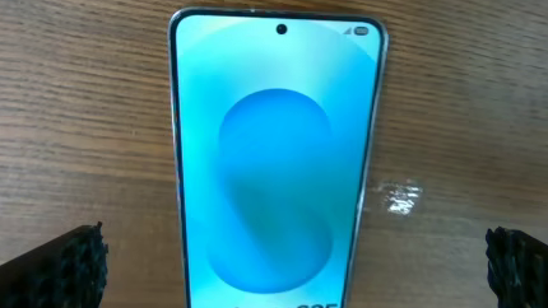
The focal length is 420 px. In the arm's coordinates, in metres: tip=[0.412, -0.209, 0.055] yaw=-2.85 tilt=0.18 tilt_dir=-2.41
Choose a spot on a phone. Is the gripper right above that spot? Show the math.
Phone: at (275, 70)
Going straight down, the gripper lands at: (278, 137)
Offset right in the picture ~ 0.000 m
Offset up in the picture ~ 0.025 m
Picture right, in the arm's axes = (cos(yaw), sin(yaw)) = (cos(-2.85), sin(-2.85)) = (-0.958, -0.287)
Picture up, in the arm's axes = (-sin(yaw), cos(yaw)) = (0.287, -0.958)
Move = offset right * picture right + offset up * picture up = 0.000 * (-0.958, -0.287) + 0.025 * (0.287, -0.958) = (0.007, -0.024) m
New position = tip + move = (0.412, -0.209) + (0.007, -0.024) = (0.419, -0.233) m
Distance to move = sqrt(0.007**2 + (-0.024)**2) = 0.025 m
Lined up (within 0.02 m)? 0.025 >= 0.02, so no
